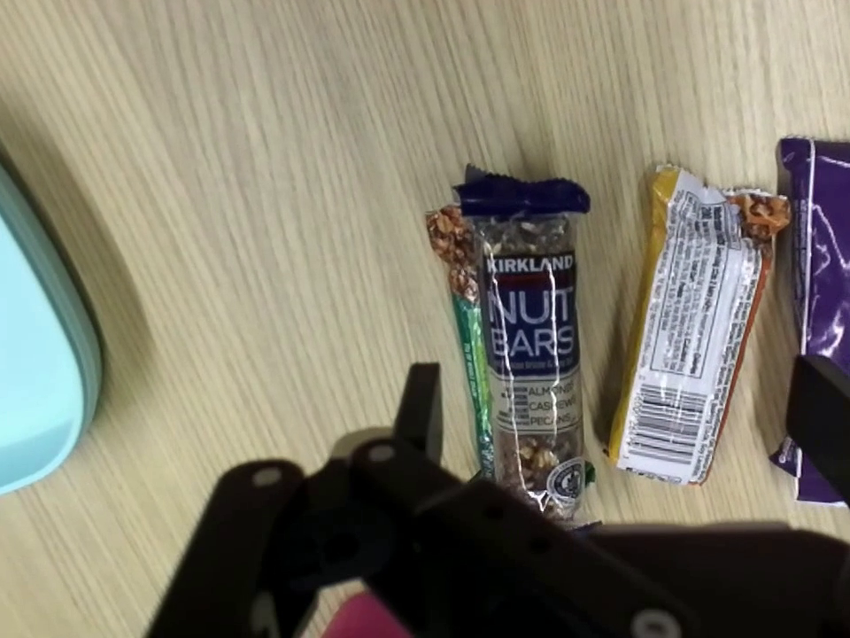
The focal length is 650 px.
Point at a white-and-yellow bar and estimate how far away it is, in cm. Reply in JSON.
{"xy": [685, 327], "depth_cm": 24.5}
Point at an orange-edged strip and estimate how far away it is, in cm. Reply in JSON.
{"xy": [761, 217], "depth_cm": 23.7}
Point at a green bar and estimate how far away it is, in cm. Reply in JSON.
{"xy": [470, 345], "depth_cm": 26.0}
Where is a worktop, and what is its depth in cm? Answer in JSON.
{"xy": [277, 221], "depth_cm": 27.3}
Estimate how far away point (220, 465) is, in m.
0.317
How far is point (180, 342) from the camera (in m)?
0.298
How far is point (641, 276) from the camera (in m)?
0.264
